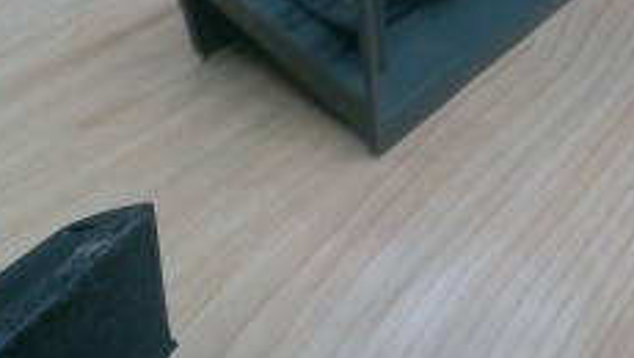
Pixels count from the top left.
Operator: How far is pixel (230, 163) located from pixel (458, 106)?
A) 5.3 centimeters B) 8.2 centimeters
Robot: B
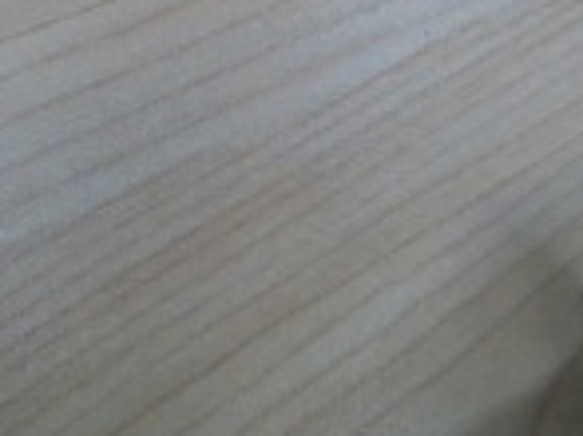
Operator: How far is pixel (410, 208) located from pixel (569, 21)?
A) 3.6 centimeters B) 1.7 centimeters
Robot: A
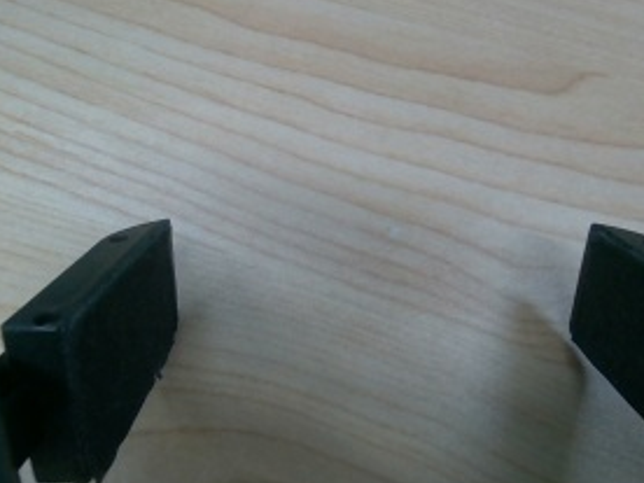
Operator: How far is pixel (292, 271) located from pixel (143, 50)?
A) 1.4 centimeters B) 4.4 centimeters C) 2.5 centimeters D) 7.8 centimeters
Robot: D
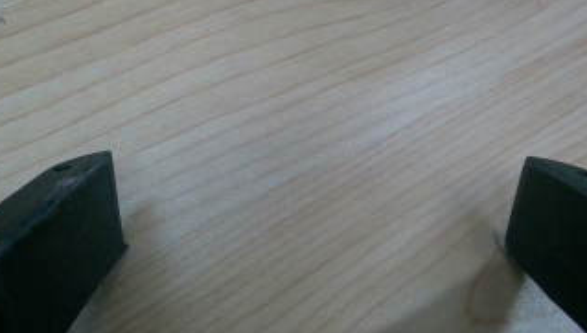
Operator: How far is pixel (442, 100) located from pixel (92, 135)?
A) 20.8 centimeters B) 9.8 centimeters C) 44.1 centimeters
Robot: B
